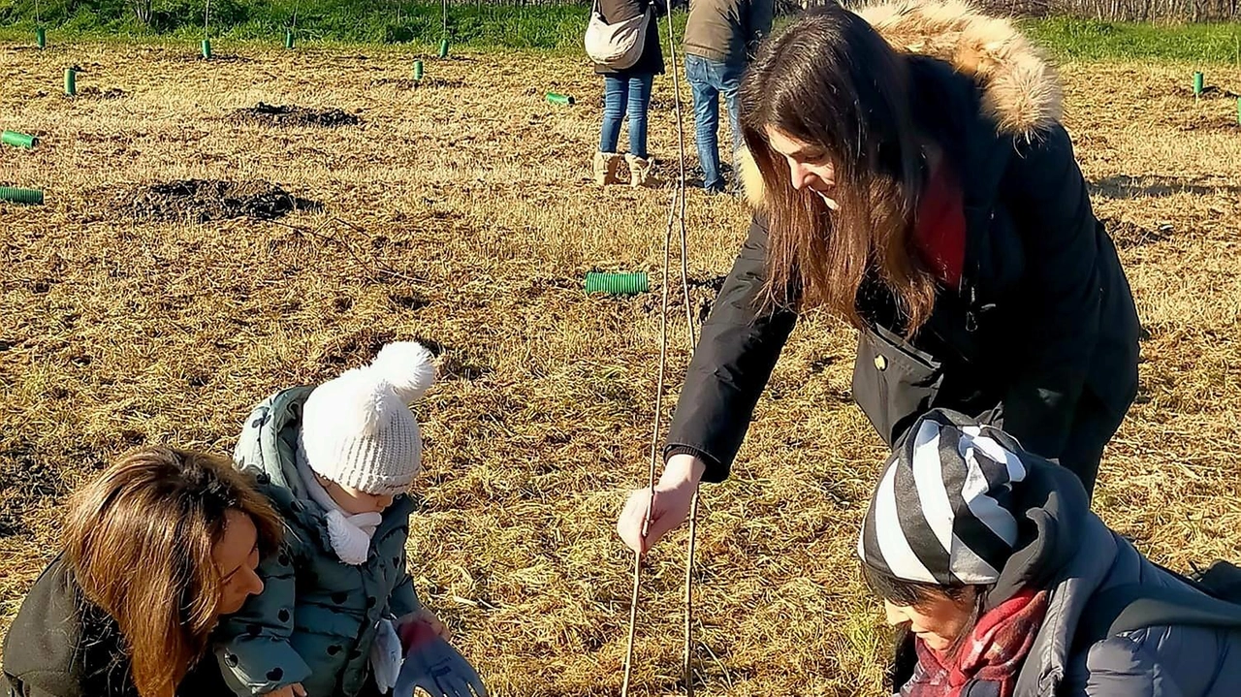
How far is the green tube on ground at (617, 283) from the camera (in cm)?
565.6
